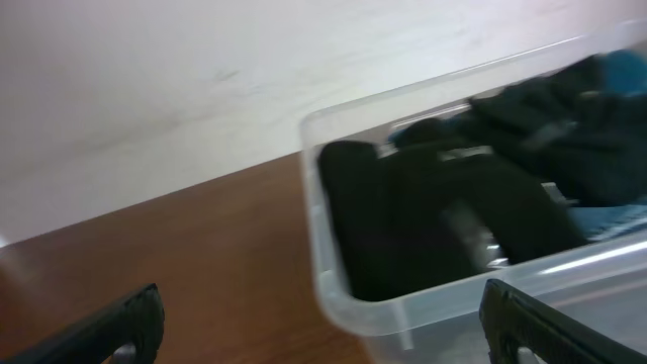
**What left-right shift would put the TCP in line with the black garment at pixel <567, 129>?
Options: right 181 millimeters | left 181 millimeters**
right 181 millimeters

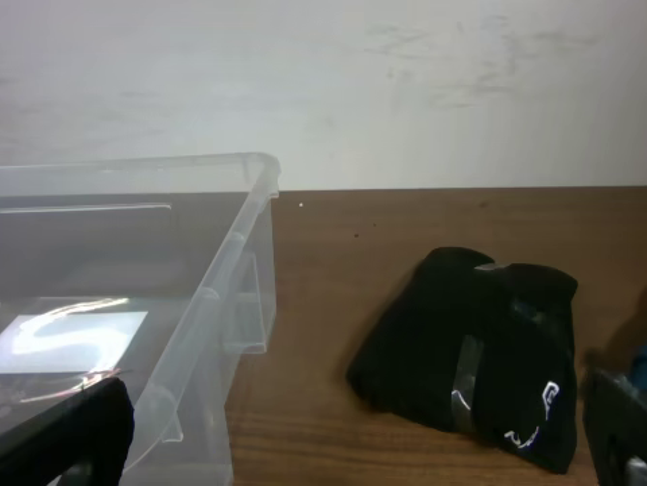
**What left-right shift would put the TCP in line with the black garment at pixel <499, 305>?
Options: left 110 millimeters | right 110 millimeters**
right 110 millimeters

